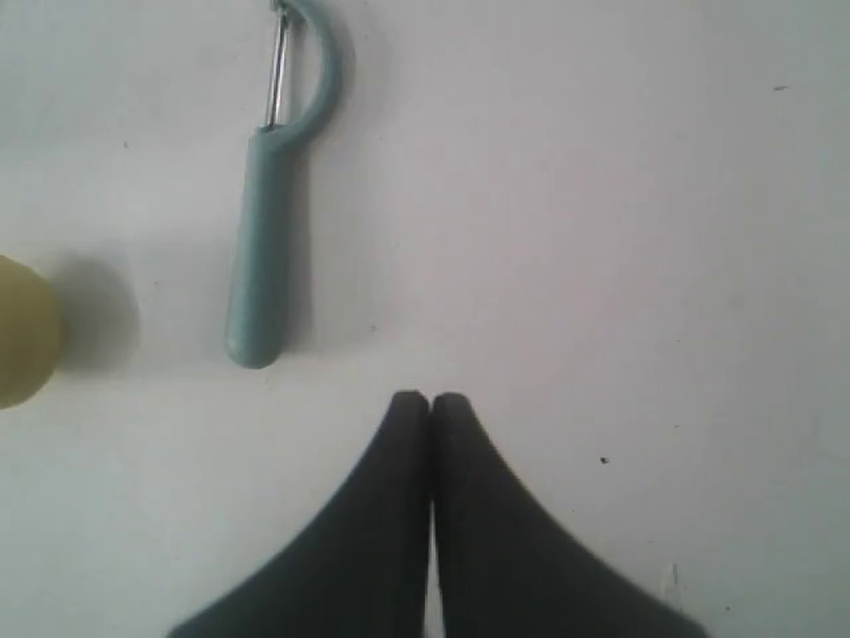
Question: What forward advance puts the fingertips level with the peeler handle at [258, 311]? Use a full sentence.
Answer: The forward distance from the fingertips along the gripper's axis to the peeler handle at [258, 311] is 149 mm.

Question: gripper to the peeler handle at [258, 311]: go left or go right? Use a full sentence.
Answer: The peeler handle at [258, 311] is positioned to the gripper's left.

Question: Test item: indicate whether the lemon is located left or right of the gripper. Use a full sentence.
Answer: To reach the lemon, the hand has to go left.

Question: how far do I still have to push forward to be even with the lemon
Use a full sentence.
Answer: Along the tool axis, the lemon sits beyond the tool tip by 138 mm.

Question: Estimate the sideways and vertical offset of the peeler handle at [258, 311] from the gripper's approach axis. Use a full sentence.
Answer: The alignment correction needed for the peeler handle at [258, 311] in the gripper frame is 68 mm left and 29 mm down.

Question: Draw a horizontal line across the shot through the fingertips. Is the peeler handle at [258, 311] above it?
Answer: Yes.

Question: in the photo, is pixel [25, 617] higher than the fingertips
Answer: No.

